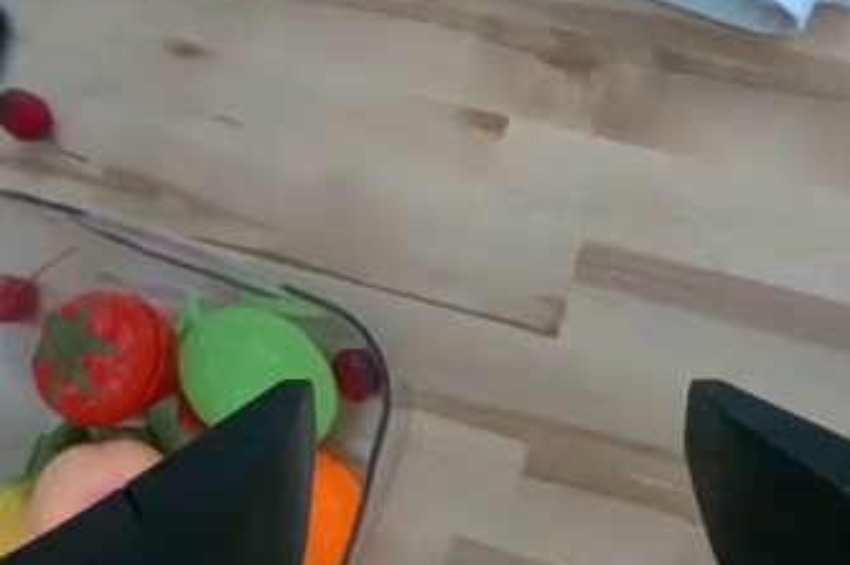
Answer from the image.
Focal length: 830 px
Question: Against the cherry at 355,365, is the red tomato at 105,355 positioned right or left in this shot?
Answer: left

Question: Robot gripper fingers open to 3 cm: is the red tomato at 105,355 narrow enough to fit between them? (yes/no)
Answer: no

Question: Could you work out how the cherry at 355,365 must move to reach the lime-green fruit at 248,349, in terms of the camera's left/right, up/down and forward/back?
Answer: 3.7 cm to the left / 0.9 cm up / 2.7 cm back

